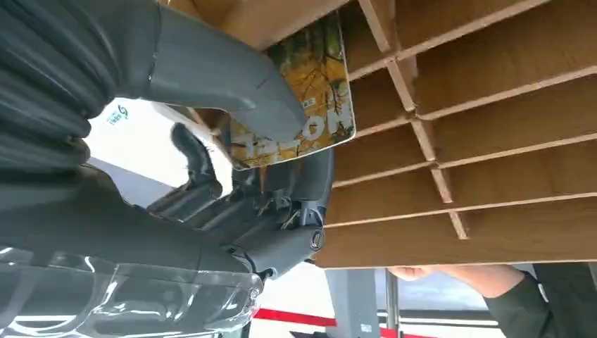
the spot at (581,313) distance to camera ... 56.0cm
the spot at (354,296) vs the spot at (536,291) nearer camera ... The spot at (536,291)
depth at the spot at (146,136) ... 28.8cm
